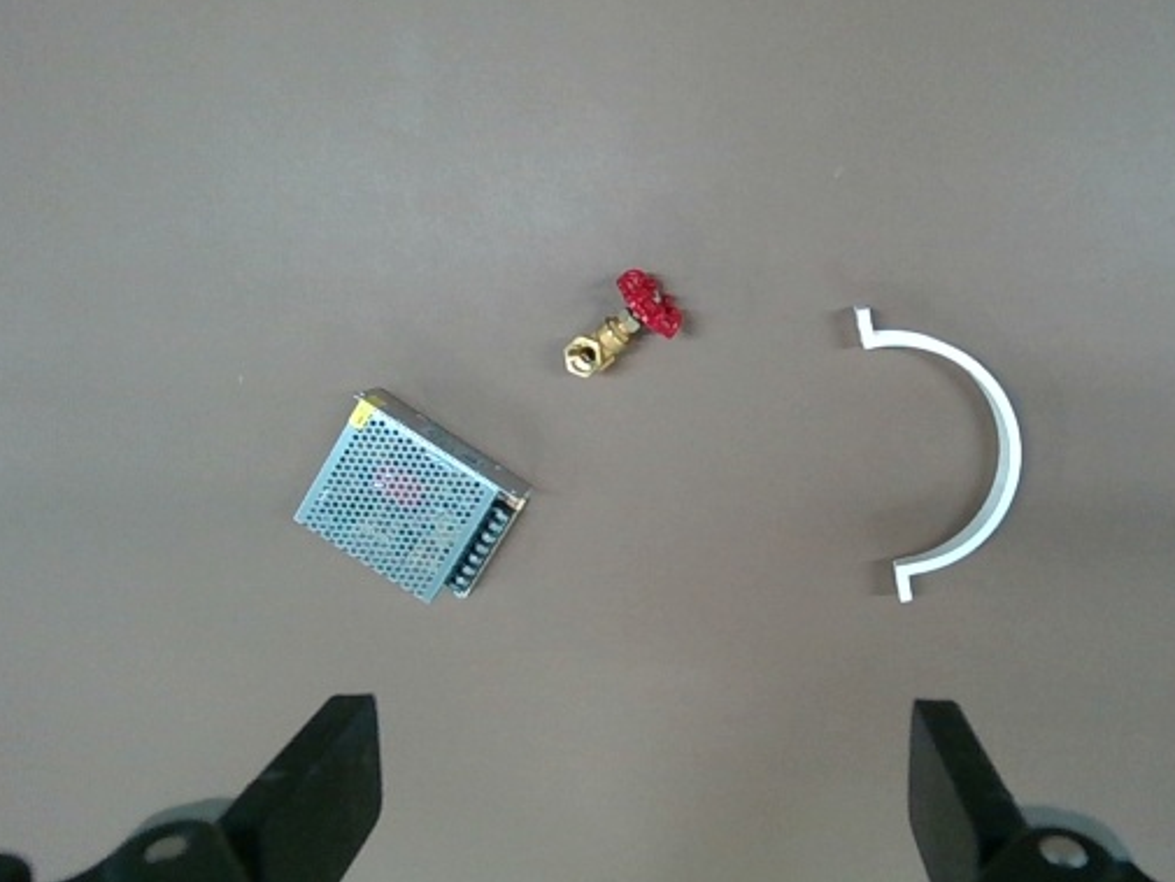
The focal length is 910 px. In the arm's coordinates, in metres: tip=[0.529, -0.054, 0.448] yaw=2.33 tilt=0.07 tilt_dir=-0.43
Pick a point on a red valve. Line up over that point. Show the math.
Red valve: at (654, 310)
Going straight down, the gripper lands at: (729, 422)
Gap right in the picture ≈ -0.044 m
Gap up in the picture ≈ 0.077 m
Picture right, in the arm's axes = (cos(yaw), sin(yaw)) = (cos(2.33), sin(2.33)) = (-0.688, 0.725)
Picture up, in the arm's axes = (-sin(yaw), cos(yaw)) = (-0.725, -0.688)
Move = gap right × picture right + gap up × picture up = -0.044 × (-0.688, 0.725) + 0.077 × (-0.725, -0.688) = (-0.026, -0.085) m
New position = tip + move = (0.529, -0.054) + (-0.026, -0.085) = (0.503, -0.139) m
Distance to move = √((-0.026)² + (-0.085)²) = 0.089 m
Already lined up (within 0.02 m)? 0.089 ≥ 0.02, so no
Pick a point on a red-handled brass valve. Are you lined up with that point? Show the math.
Red-handled brass valve: at (592, 352)
Going straight down, the gripper lands at: (729, 422)
Gap right in the picture ≈ -0.090 m
Gap up in the picture ≈ 0.051 m
Picture right, in the arm's axes = (cos(yaw), sin(yaw)) = (cos(2.33), sin(2.33)) = (-0.688, 0.725)
Picture up, in the arm's axes = (-sin(yaw), cos(yaw)) = (-0.725, -0.688)
Move = gap right × picture right + gap up × picture up = -0.090 × (-0.688, 0.725) + 0.051 × (-0.725, -0.688) = (0.025, -0.100) m
New position = tip + move = (0.529, -0.054) + (0.025, -0.100) = (0.554, -0.154) m
Distance to move = √(0.025² + (-0.100)²) = 0.103 m
Lined up (within 0.02 m)? 0.103 ≥ 0.02, so no
